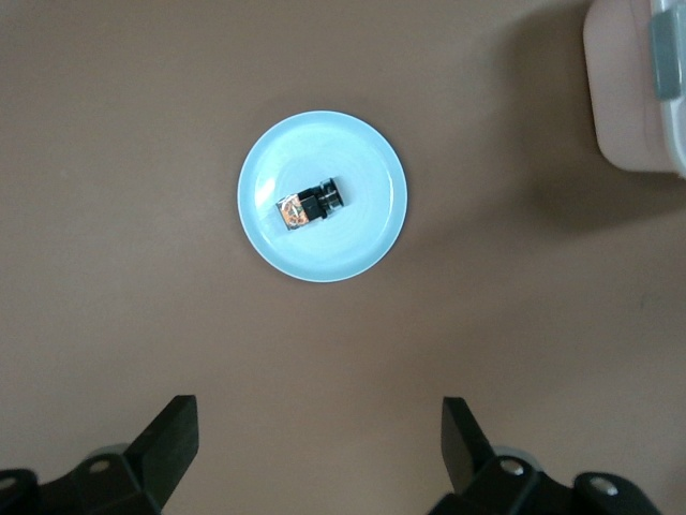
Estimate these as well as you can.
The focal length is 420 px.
Input: I need to know: is the surface at (298, 153) nearer the camera than the surface at (611, 382) is? Write 1 for yes and 0 for no.
Output: 1
Input: Estimate the distance that separates the surface at (635, 432) and the surface at (298, 153). Measure in inches. Number only.
Output: 22.0
Input: Looking at this photo, is the surface at (635, 432) or the surface at (284, 172) farther from where the picture was taken?
Output: surface at (635, 432)
Input: Find the real distance, not the image one, between the surface at (611, 382) and the surface at (558, 336). Measure in inches. Number only.
Output: 3.9
Input: What depth does the camera see the surface at (334, 131) at in inches? Number only.
Output: 17.8
Input: how far between the surface at (334, 131) and the surface at (8, 377)
Measure in inches. Number only.
Output: 19.3
Input: What is the depth value of the surface at (558, 336) in inches? Number only.
Output: 20.2
Input: Please report the distance between the lens and the surface at (8, 377). Measure in inches. Number only.
Output: 19.7
